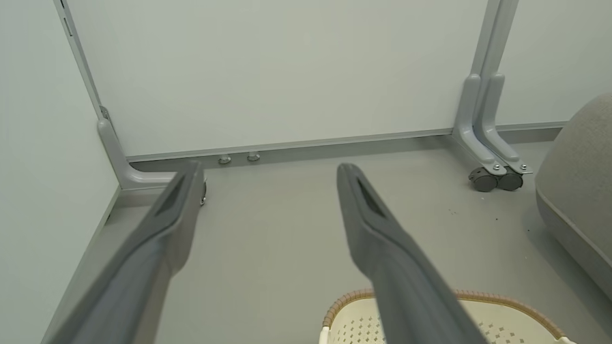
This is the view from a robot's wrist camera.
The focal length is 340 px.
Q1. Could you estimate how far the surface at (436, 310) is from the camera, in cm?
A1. 6.7 centimeters.

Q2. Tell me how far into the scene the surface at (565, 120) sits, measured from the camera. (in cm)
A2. About 103.4 centimeters from the camera.

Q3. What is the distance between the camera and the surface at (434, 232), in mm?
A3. It's about 783 millimeters away.

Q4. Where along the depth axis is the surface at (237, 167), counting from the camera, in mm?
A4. It's 969 millimeters away.

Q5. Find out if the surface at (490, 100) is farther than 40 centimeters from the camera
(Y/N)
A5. Y

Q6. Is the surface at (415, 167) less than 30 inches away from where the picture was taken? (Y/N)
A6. N

